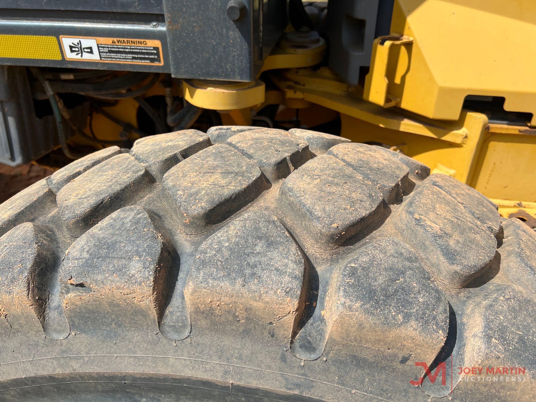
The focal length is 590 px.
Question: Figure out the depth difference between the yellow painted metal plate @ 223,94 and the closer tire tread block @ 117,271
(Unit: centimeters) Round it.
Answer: 38 cm, approximately.

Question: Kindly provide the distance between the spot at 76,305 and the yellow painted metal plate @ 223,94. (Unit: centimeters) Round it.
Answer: roughly 57 cm

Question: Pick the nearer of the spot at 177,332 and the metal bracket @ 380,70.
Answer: It looks like the spot at 177,332 is nearer.

